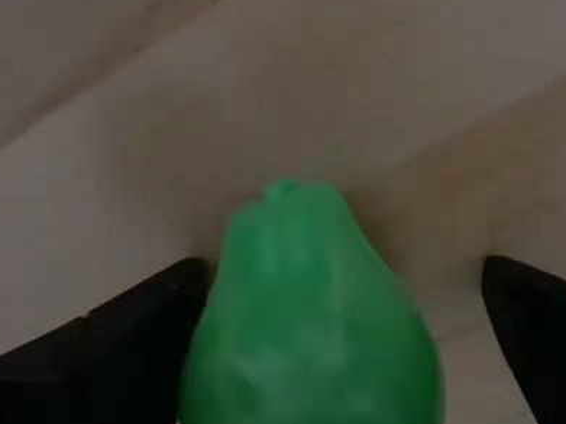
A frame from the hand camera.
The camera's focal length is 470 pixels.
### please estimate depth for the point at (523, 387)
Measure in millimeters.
Roughly 90 mm.

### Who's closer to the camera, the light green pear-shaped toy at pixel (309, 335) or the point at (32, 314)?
The light green pear-shaped toy at pixel (309, 335).

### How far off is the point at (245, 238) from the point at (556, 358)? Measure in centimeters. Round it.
Roughly 6 cm.

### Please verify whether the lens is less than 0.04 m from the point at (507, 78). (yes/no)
No.

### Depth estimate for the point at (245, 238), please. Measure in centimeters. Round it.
Roughly 9 cm.

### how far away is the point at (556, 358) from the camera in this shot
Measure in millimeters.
Roughly 79 mm.

